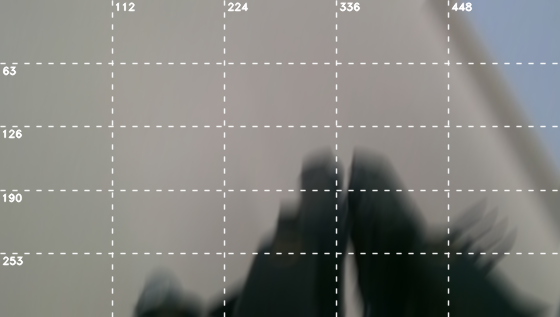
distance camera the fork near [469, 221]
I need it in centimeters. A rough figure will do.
approximately 17 cm
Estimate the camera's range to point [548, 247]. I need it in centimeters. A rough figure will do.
approximately 16 cm
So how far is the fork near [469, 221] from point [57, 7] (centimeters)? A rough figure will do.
approximately 24 cm
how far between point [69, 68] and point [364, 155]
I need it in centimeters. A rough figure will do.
approximately 15 cm
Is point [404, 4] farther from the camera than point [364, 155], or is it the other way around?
point [404, 4]
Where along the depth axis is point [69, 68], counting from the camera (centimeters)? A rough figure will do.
approximately 20 cm
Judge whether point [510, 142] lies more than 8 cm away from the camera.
yes
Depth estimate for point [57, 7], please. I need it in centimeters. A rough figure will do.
approximately 21 cm
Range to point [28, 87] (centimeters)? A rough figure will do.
approximately 19 cm
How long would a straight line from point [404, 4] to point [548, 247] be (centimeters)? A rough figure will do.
approximately 15 cm
